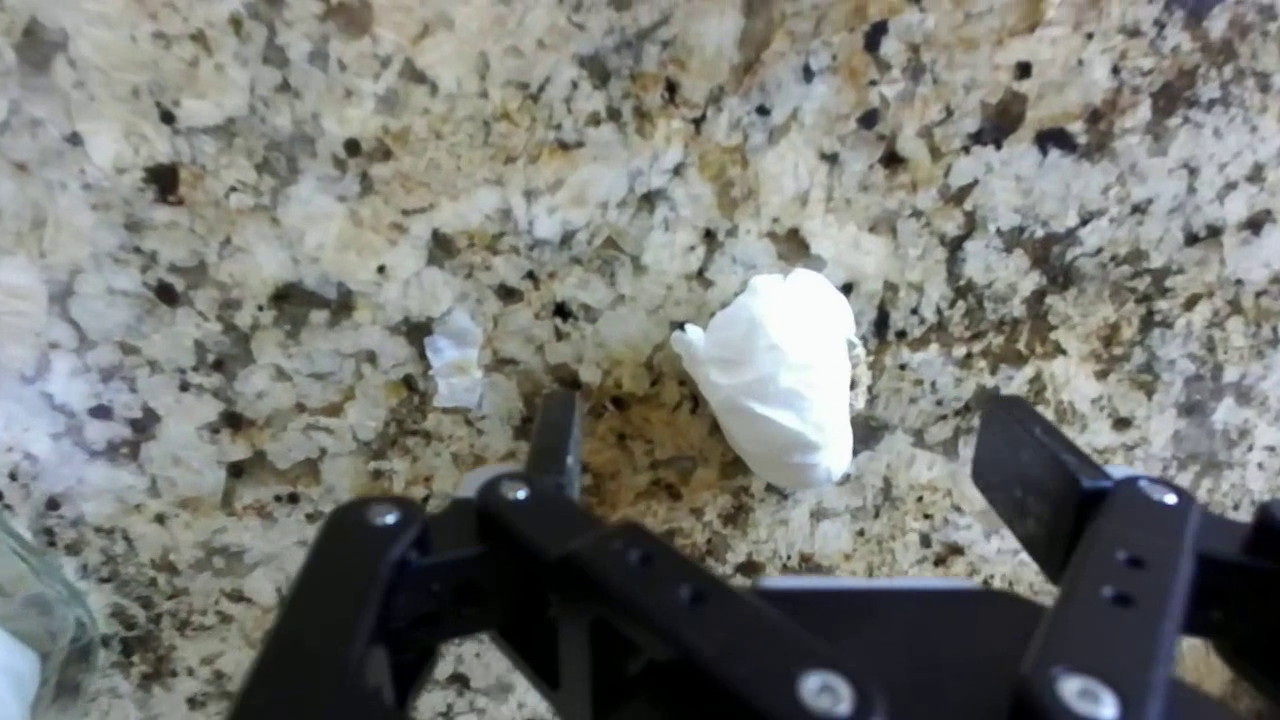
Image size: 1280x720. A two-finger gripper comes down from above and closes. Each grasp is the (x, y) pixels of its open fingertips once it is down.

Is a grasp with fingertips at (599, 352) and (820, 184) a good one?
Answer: No

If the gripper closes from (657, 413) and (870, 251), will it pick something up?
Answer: Yes

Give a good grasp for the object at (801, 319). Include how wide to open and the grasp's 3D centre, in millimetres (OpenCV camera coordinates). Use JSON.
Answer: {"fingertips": [[674, 422], [890, 307]], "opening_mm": 66, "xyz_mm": [37, 1, 198]}

